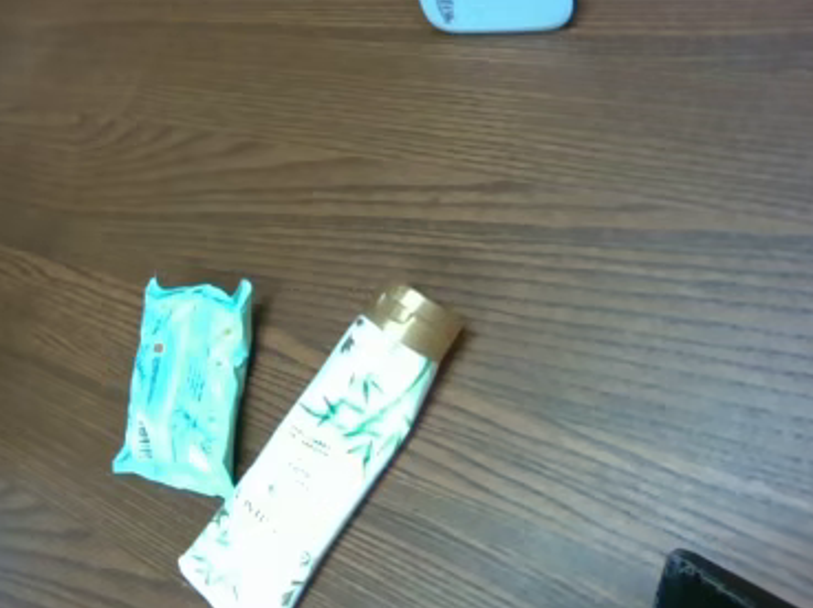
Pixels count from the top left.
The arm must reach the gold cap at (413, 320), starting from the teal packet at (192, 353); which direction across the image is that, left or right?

right

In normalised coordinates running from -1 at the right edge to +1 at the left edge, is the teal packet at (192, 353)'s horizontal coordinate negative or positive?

positive

